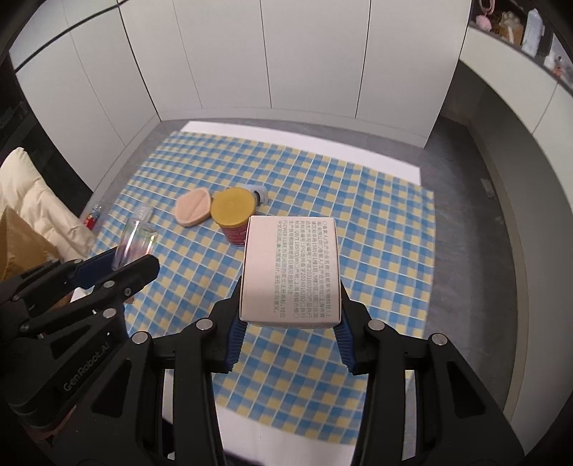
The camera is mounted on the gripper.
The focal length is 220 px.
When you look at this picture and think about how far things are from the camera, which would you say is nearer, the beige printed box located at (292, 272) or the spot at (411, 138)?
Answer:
beige printed box located at (292, 272)
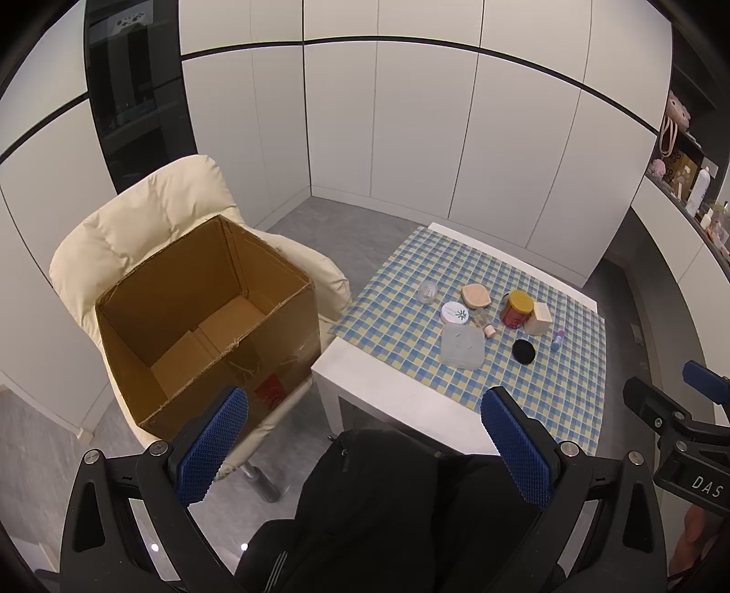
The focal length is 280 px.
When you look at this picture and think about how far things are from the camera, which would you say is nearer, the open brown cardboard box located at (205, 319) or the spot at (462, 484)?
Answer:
spot at (462, 484)
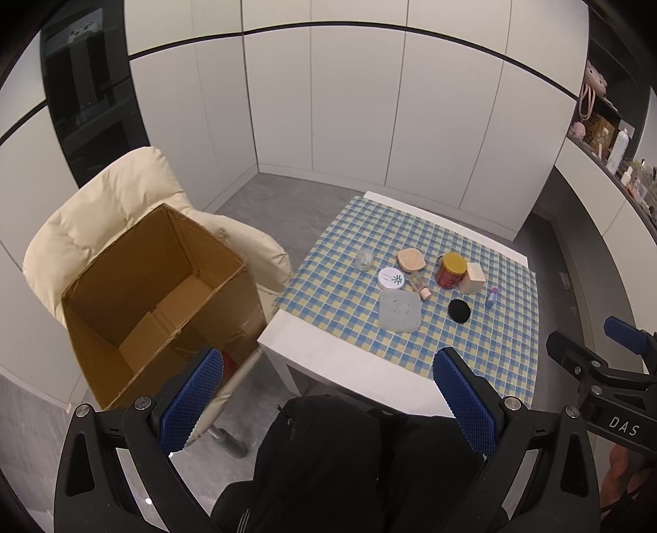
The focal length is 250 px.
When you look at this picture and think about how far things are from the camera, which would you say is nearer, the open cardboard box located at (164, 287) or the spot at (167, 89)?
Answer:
open cardboard box located at (164, 287)
